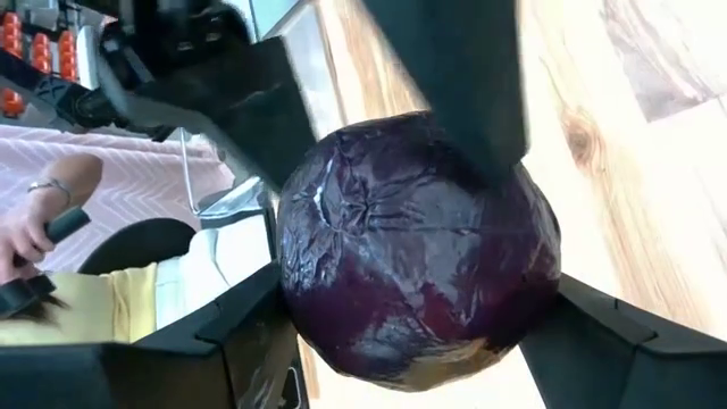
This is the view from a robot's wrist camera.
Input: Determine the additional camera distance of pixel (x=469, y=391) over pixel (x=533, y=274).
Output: 21.4cm.
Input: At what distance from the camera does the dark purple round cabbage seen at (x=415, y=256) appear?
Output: 6.3cm.
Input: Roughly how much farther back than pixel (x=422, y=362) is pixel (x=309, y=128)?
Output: 7.2cm.
